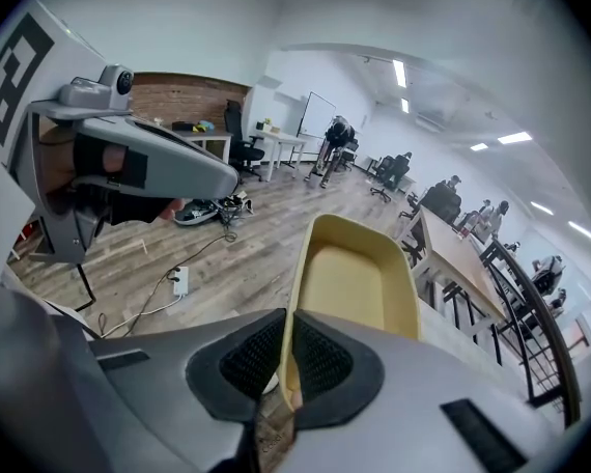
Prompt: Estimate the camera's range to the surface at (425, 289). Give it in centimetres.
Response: It's roughly 161.1 cm from the lens.

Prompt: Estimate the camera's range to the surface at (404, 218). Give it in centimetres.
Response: It's roughly 339.1 cm from the lens.

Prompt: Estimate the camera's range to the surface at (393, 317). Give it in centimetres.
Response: It's roughly 13.1 cm from the lens.

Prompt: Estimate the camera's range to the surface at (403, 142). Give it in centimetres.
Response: It's roughly 480.8 cm from the lens.

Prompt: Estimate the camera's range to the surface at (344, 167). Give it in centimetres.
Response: It's roughly 556.3 cm from the lens.

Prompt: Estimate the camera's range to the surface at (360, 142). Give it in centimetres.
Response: It's roughly 591.6 cm from the lens.

